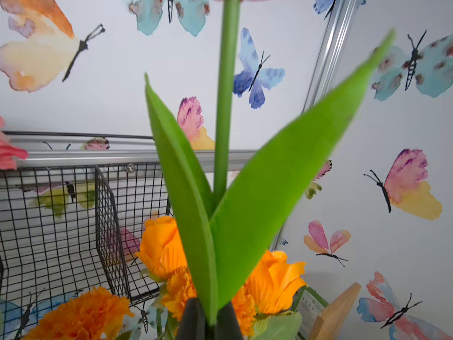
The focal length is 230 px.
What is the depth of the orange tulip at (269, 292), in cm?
19.2
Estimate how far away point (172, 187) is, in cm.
7.3
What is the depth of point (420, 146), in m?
0.424
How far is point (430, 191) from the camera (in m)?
0.422
